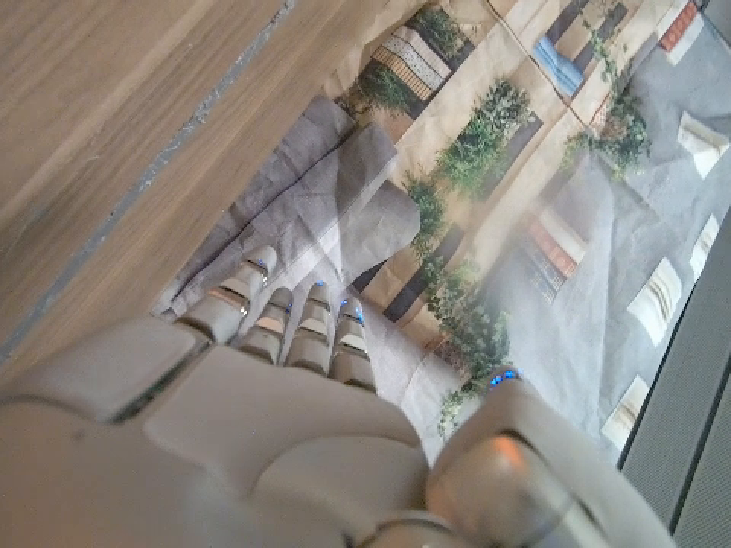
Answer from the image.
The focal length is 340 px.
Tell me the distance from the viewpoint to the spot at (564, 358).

654 millimeters

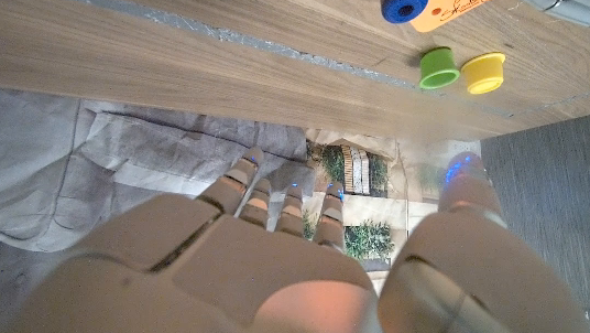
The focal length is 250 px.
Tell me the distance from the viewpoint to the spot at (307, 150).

602 millimeters

